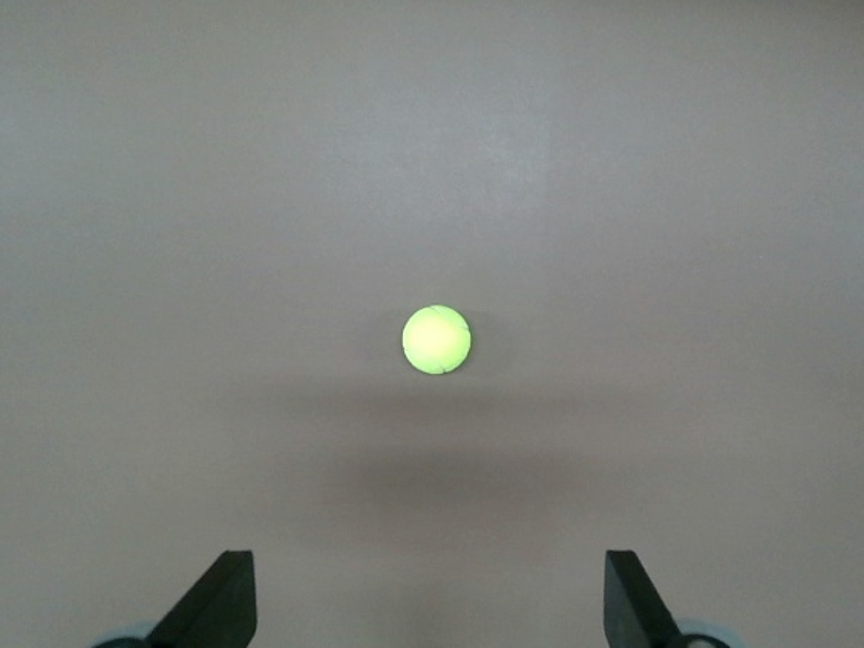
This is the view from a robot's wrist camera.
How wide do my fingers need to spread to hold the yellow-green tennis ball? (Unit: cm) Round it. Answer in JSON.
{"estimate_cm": 6}
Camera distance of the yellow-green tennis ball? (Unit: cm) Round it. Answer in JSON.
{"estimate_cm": 56}
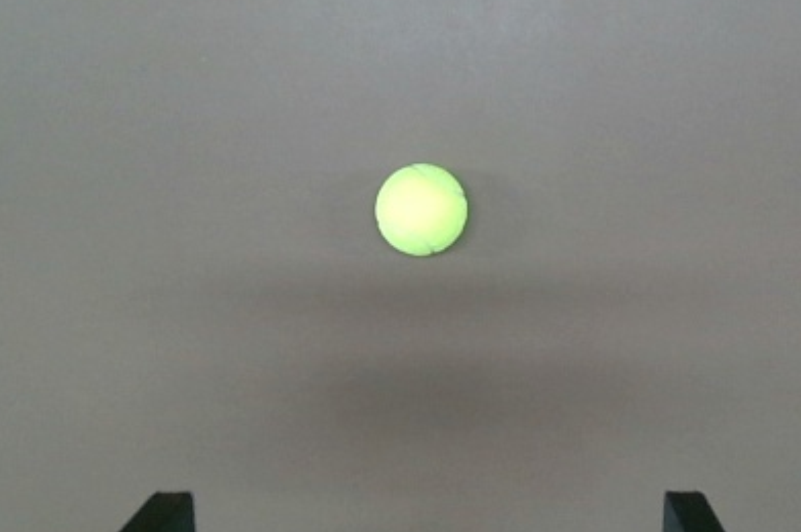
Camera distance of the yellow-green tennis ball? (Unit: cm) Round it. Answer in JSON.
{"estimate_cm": 56}
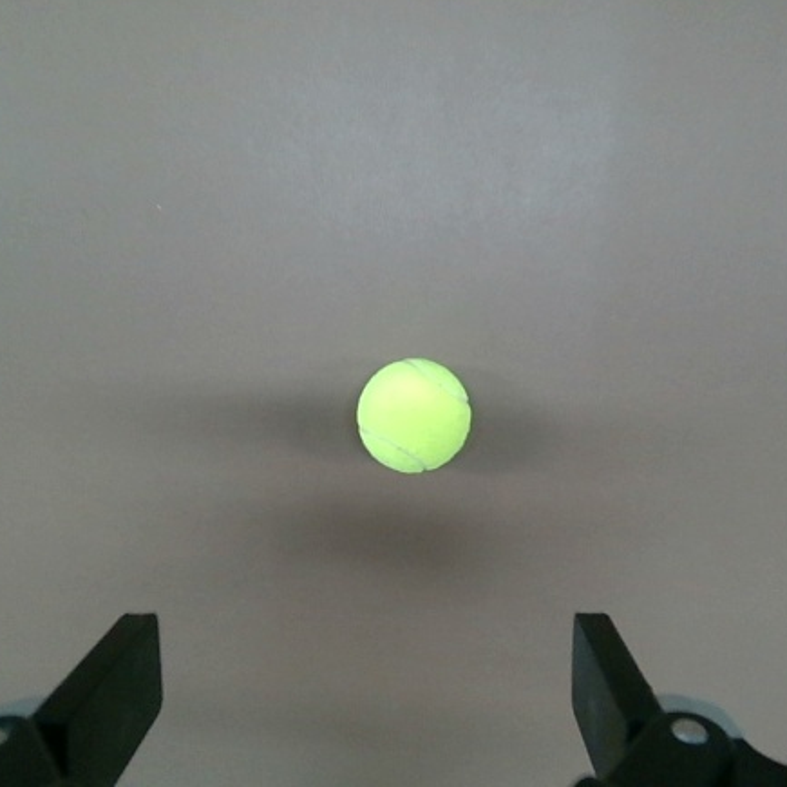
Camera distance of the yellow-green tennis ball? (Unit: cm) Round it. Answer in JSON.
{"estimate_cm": 40}
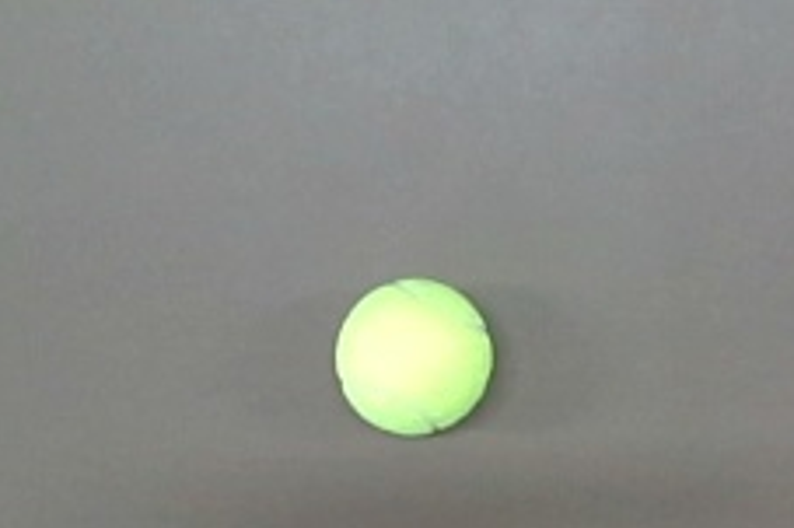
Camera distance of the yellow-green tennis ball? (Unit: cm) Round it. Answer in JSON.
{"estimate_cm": 56}
